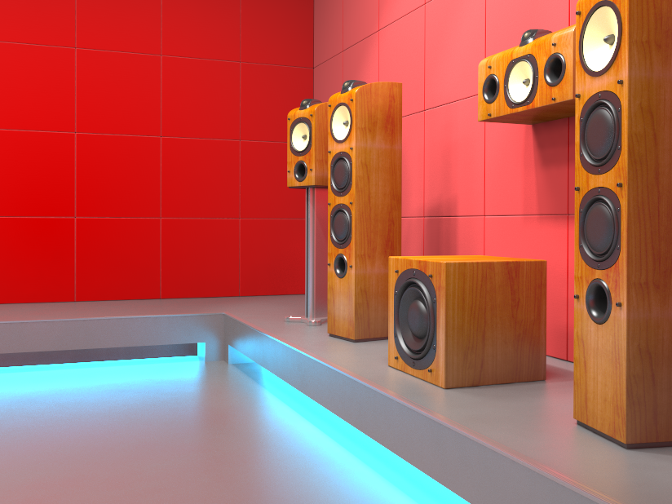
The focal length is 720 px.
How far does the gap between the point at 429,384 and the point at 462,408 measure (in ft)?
0.92

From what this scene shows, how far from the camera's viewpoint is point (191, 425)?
2571mm

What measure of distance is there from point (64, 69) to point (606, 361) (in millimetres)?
3626

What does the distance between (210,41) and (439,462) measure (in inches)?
136

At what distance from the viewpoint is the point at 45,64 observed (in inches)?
163

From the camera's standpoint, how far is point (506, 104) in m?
2.41

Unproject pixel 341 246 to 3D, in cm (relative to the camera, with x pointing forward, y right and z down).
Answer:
(292, 2, -2)

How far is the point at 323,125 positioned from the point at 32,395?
1.72 m

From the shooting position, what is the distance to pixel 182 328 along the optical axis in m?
3.70

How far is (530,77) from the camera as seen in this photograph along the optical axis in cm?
232

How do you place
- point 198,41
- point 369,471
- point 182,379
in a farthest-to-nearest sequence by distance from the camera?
point 198,41 → point 182,379 → point 369,471

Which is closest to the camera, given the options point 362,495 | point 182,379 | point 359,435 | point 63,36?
point 362,495

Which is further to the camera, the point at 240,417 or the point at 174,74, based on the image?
the point at 174,74

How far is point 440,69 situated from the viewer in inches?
128

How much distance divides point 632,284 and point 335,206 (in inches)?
62.2

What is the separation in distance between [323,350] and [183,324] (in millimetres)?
1257

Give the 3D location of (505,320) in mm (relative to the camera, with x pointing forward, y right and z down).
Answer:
(2130, 493, 198)

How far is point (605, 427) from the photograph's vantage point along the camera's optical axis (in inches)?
62.8

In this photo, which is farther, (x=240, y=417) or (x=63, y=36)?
(x=63, y=36)

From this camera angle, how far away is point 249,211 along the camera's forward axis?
4632 millimetres

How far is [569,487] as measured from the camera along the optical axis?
1.32m

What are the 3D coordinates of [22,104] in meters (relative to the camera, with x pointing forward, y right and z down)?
(4.10, -1.81, -0.85)

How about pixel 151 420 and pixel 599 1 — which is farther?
pixel 151 420
